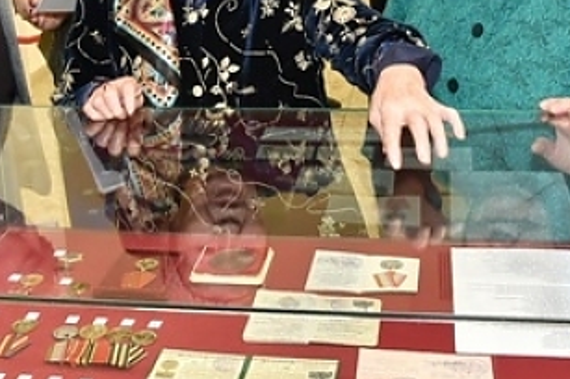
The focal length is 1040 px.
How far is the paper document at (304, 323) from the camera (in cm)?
117.8
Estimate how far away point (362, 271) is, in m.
1.227
